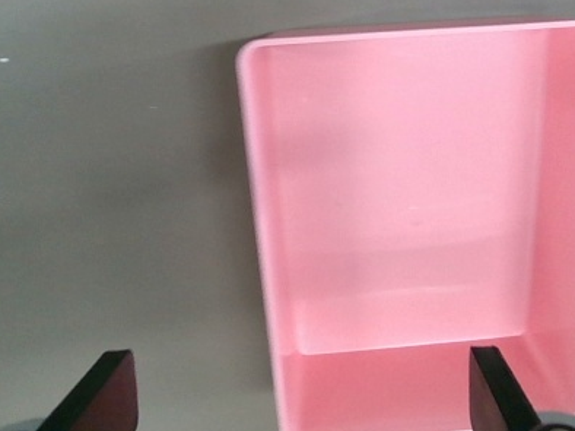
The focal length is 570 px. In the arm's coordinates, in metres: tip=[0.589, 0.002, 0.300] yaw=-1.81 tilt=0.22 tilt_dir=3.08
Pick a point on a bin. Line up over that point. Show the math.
Bin: pixel (425, 195)
Going straight down, the gripper lands at: (307, 103)
Gap right in the image ≈ 0.098 m
Gap up in the image ≈ -0.083 m
Image right, in the arm's axes = (cos(yaw), sin(yaw)) = (cos(-1.81), sin(-1.81)) = (-0.237, -0.972)
Image up, in the arm's axes = (-sin(yaw), cos(yaw)) = (0.972, -0.237)
Move = gap right * image right + gap up * image up = 0.098 * (-0.237, -0.972) + (-0.083) * (0.972, -0.237) = (-0.104, -0.076) m
Goal = tip + move = (0.589, 0.002) + (-0.104, -0.076) = (0.485, -0.074) m
Distance to move = sqrt((-0.104)^2 + (-0.076)^2) = 0.129 m
Lined up to begin with (within 0.02 m)? 0.129 >= 0.02, so no
